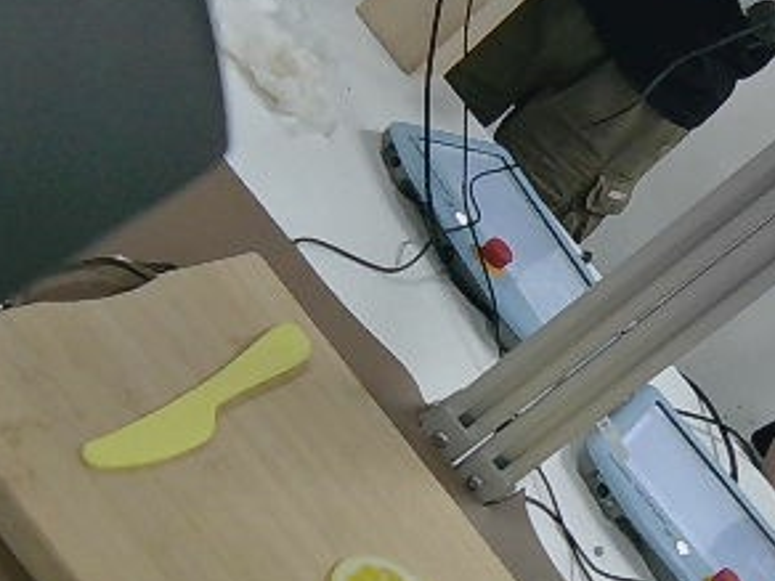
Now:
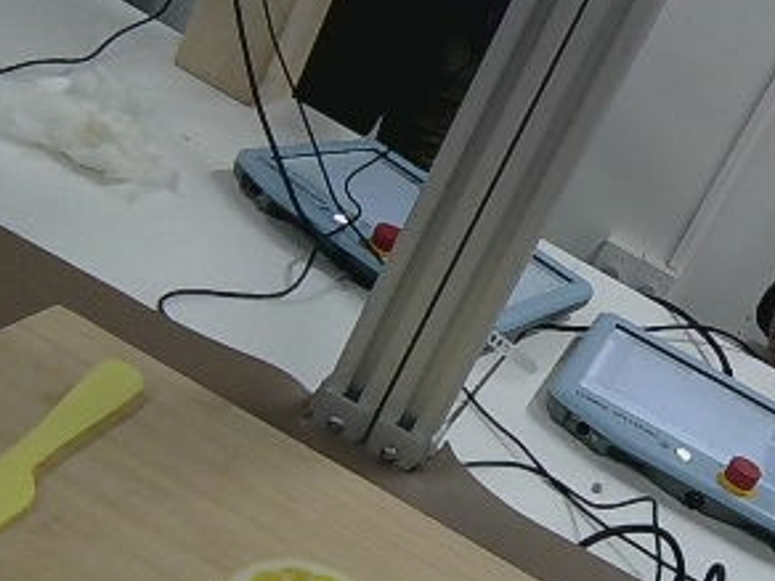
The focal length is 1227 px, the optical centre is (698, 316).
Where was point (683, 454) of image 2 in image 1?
[681, 548]
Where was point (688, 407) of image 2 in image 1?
[696, 502]
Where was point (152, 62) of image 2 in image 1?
[340, 5]
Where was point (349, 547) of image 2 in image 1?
[431, 563]
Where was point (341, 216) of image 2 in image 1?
[462, 215]
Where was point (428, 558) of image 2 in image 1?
out of view
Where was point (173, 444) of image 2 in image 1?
[320, 418]
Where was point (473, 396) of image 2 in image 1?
hidden
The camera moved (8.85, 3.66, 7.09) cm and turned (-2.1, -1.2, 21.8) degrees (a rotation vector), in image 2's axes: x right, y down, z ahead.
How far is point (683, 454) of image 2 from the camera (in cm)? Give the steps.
Same point in image 1: (681, 548)
Lens distortion: small
Without the rotation = (681, 548) rotated by (2.1, 1.2, -21.8) degrees = (785, 488)
Shift in x = 785 - 683 = 102 px
Pixels from centre = 785 - 698 = 87 px
Depth = (focal length * move right - pixels from centre * move ahead) / shift = (1227 * 8.85 - 87 * 7.09) / 102 = (10858.95 - 616.83) / 102 = 10242.12 / 102 = 100.4 cm
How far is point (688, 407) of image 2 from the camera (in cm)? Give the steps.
Same point in image 1: (696, 502)
Lens distortion: small
Without the rotation = (696, 502) rotated by (2.1, 1.2, -21.8) degrees = (782, 440)
Shift in x = 782 - 688 = 94 px
Pixels from centre = 782 - 698 = 84 px
Depth = (focal length * move right - pixels from centre * move ahead) / shift = (1227 * 8.85 - 84 * 7.09) / 94 = (10858.95 - 595.56) / 94 = 10263.39 / 94 = 109.2 cm
